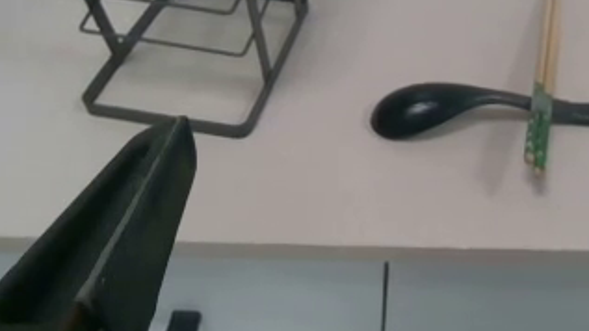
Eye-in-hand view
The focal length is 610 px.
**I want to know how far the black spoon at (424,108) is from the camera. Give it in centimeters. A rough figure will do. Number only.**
36

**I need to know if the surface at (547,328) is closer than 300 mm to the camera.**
no

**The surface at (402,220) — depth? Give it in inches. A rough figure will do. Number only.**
13

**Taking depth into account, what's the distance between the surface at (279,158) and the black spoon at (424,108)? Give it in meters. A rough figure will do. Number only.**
0.09

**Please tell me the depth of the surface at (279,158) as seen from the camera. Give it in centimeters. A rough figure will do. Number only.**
37

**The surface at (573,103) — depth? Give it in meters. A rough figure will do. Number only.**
0.38

